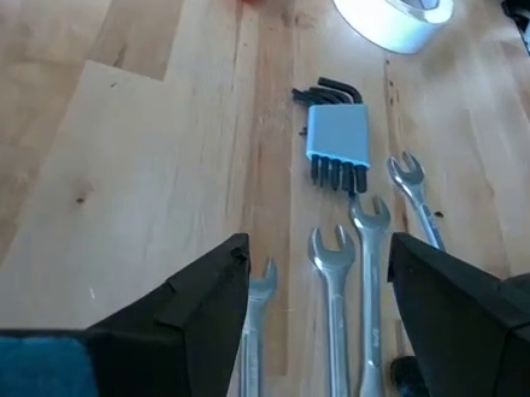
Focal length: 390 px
The hand-frame displacement from the fingertips to the wrenches at (342,278) is 1.9 centimeters right, 7.1 centimeters down and 9.5 centimeters forward.
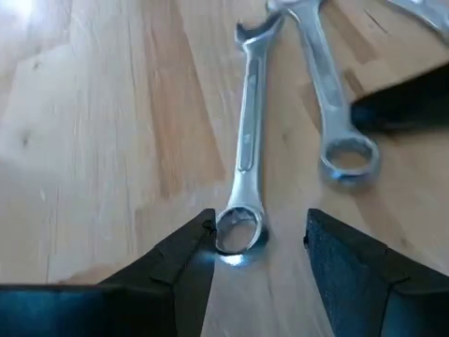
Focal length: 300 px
The hand-frame displacement from the fingertips to the wrench at (248,160) is 0.6 centimeters left, 1.5 centimeters up and 2.7 centimeters forward.
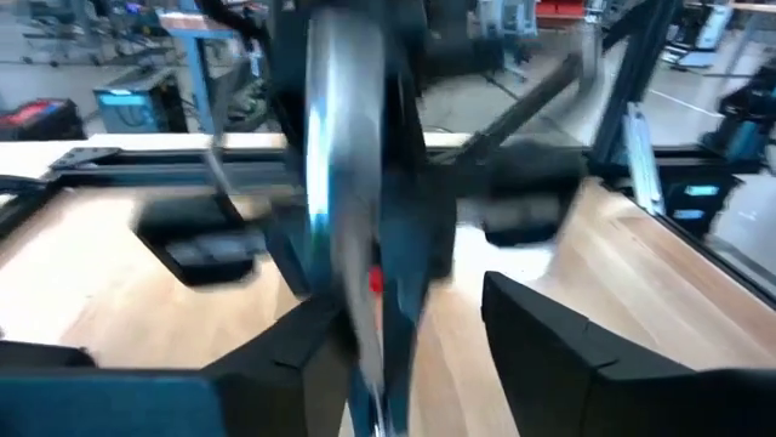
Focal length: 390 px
The hand-frame displacement from the fingertips to the wrench at (340,182) is 2.4 centimeters left, 2.9 centimeters up and 0.5 centimeters forward.
